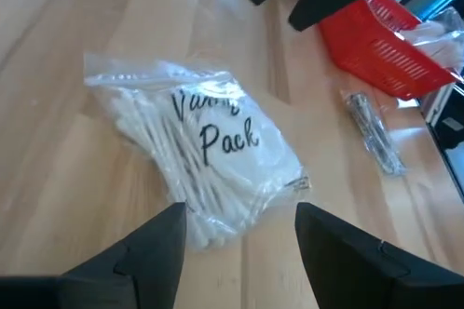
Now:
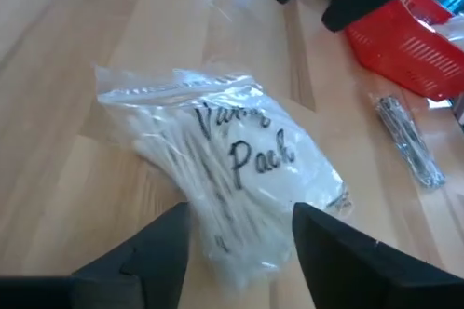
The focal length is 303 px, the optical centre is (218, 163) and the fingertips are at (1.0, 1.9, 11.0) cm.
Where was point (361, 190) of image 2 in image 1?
[325, 176]
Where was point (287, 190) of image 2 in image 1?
[249, 169]
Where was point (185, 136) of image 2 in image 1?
[162, 117]
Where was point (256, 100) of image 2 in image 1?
[230, 92]
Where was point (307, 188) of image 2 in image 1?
[268, 169]
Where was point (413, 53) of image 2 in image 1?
[381, 55]
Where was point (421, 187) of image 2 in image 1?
[384, 174]
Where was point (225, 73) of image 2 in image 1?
[205, 68]
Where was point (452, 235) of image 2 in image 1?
[409, 217]
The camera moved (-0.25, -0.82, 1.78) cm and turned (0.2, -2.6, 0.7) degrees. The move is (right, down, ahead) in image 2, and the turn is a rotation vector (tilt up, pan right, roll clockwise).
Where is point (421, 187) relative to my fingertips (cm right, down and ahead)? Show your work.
In image 1: (384, 174)
Lens distortion: small, but the parallax is too slight for a reliable depth
Estimated depth ~ 20.6 cm
Right of the camera ~ 14.0 cm
Down from the camera ~ 1.6 cm
Offset = (right, down, depth) - fingertips = (14.0, 1.6, 20.6) - (1.0, 1.9, 11.0) = (13.0, -0.3, 9.6) cm
Between the fingers? no
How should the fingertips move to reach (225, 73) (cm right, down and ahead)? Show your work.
In image 1: (205, 68)
Lens distortion: small
With the camera's turn undone = (205, 68) rotated by (-0.2, 2.6, -0.7) degrees = (218, 69)
Disparity in x = 218 - 225 = -7 px, too small to triangulate
Estimated depth ~ 15.9 cm
Right of the camera = (x - centre x) * depth / focal length = (225 - 218) * 15.9 / 303 = 0.4 cm
Down from the camera = (y - centre y) * depth / focal length = (73 - 163) * 15.9 / 303 = -4.7 cm
Offset = (right, down, depth) - fingertips = (0.4, -4.7, 15.9) - (1.0, 1.9, 11.0) = (-0.6, -6.6, 4.9) cm
Between the fingers? no
